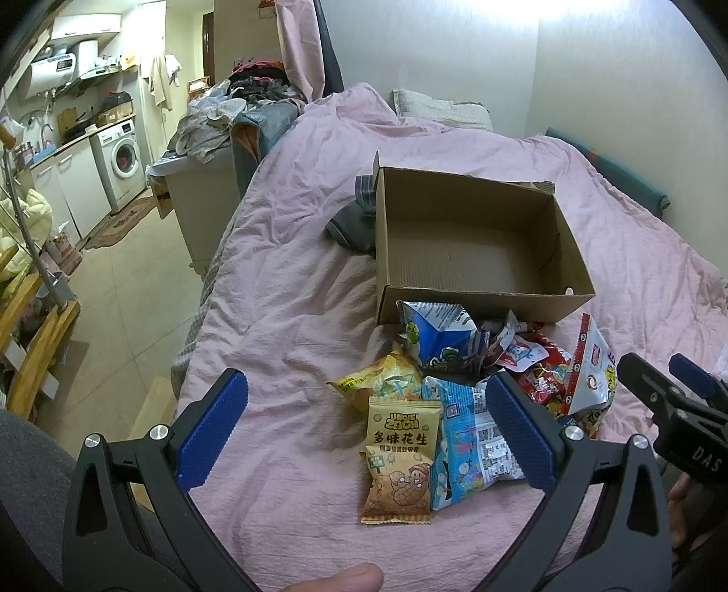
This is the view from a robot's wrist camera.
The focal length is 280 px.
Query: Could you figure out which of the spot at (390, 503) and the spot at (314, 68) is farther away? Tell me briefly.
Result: The spot at (314, 68) is the farther one.
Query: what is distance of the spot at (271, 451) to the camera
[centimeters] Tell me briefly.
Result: The camera is 21.4 cm from the spot at (271, 451).
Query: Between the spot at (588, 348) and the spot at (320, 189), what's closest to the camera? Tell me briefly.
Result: The spot at (588, 348) is nearer.
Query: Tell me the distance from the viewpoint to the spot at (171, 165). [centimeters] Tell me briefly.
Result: The spot at (171, 165) sits about 66.4 cm away.
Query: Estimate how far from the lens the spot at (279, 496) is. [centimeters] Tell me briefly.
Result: Maybe 17.7 cm.
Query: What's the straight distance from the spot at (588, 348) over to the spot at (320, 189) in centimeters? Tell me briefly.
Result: Just about 54.3 cm.
